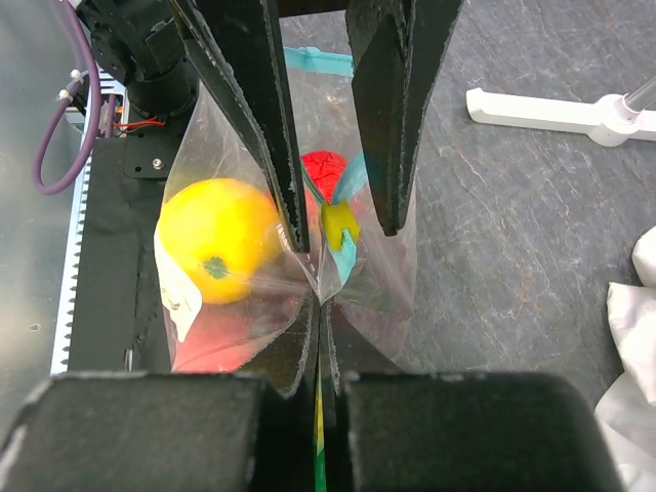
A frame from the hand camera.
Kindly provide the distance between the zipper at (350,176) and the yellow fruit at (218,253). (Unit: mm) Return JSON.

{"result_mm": 107}

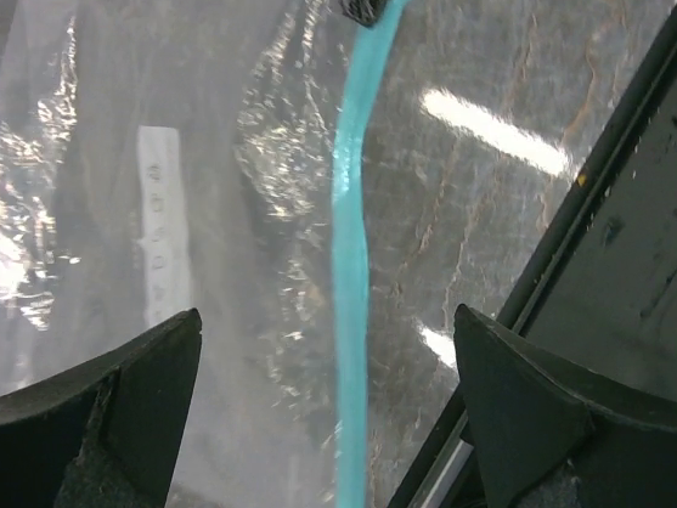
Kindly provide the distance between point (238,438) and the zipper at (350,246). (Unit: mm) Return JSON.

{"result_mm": 149}

